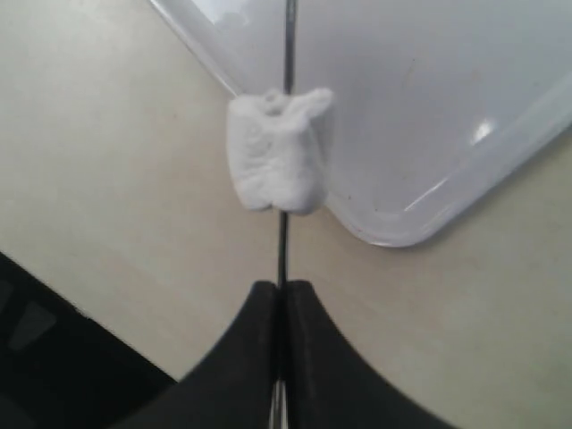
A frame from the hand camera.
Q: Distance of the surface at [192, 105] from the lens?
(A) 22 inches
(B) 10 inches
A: (B)
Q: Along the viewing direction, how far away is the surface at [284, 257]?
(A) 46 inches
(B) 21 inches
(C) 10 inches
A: (C)
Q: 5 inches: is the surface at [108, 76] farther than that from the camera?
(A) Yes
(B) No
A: (A)
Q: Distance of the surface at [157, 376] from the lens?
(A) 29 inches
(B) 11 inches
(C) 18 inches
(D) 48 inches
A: (B)
